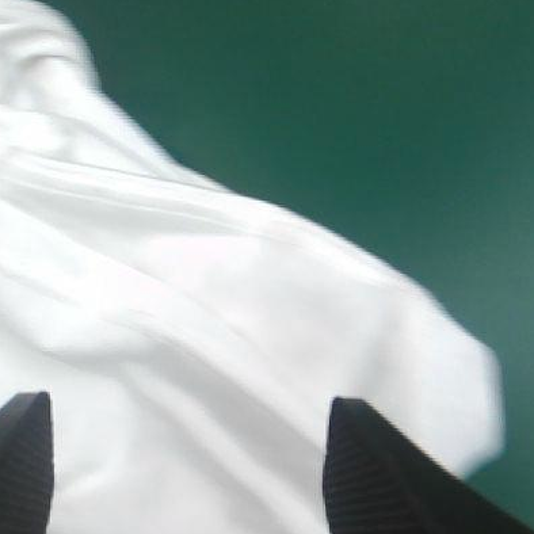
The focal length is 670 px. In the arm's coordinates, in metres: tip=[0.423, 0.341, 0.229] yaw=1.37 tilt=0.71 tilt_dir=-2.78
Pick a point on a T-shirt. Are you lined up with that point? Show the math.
T-shirt: at (156, 312)
Spot straight below the gripper: (337, 433)
Offset right in the picture: about -0.064 m
Offset up in the picture: about 0.044 m
Picture right, in the arm's axes = (cos(yaw), sin(yaw)) = (cos(1.37), sin(1.37)) = (0.199, 0.980)
Picture up, in the arm's axes = (-sin(yaw), cos(yaw)) = (-0.980, 0.199)
Move = offset right * picture right + offset up * picture up = -0.064 * (0.199, 0.980) + 0.044 * (-0.980, 0.199) = (-0.056, -0.054) m
Goal = tip + move = (0.423, 0.341) + (-0.056, -0.054) = (0.367, 0.287) m
Length of the move = sqrt((-0.056)^2 + (-0.054)^2) = 0.078 m
Lined up (within 0.02 m)? 0.078 >= 0.02, so no
